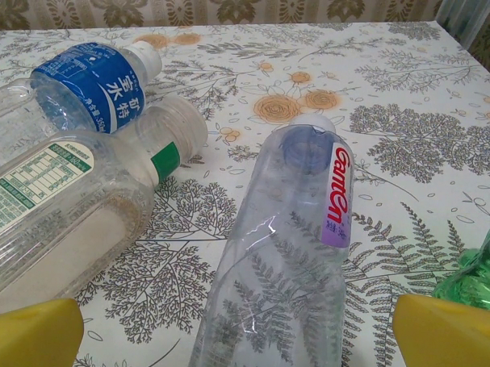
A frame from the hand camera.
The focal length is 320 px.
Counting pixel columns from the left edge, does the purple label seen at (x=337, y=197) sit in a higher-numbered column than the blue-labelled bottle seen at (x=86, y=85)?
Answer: Yes
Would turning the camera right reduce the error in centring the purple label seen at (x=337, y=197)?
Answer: Yes
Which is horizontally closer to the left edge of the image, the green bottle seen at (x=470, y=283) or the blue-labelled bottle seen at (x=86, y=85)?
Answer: The blue-labelled bottle
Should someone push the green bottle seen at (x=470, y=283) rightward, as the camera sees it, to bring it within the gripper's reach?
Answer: No
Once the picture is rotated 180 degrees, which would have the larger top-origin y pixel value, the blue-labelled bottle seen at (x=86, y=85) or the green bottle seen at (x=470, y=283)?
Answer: The blue-labelled bottle
